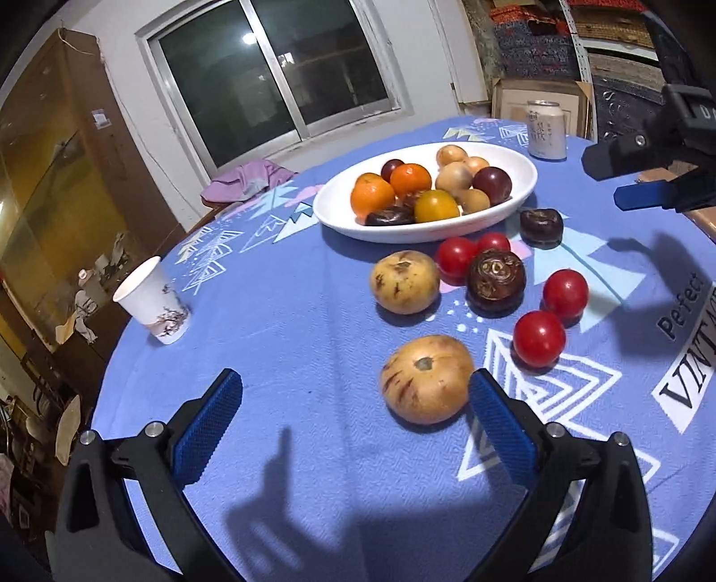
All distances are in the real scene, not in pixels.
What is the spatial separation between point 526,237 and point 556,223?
0.03 metres

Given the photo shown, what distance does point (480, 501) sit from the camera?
86mm

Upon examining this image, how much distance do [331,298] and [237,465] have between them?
14.4 cm

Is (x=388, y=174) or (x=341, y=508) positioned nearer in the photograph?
(x=341, y=508)

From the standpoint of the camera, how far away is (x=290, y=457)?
0.13 meters

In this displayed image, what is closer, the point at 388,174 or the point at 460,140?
the point at 388,174

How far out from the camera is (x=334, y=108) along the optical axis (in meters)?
1.22

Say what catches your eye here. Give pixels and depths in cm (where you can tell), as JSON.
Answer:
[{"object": "blue tablecloth", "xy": [278, 323], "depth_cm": 22.3}, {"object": "white oval dish", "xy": [515, 188]}]

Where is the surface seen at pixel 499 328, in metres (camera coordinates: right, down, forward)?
(0.089, 0.021, 0.150)

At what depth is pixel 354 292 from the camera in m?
0.22

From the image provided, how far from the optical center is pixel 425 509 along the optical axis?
0.09 meters

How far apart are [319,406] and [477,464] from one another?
0.310ft

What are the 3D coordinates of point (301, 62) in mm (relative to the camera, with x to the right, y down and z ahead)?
(-270, -1196, 1025)

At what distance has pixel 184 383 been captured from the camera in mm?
203

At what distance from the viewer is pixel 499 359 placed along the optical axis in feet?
0.45

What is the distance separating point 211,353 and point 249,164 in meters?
1.00

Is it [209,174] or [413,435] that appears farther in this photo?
[209,174]

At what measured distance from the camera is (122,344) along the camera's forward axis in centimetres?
29.9
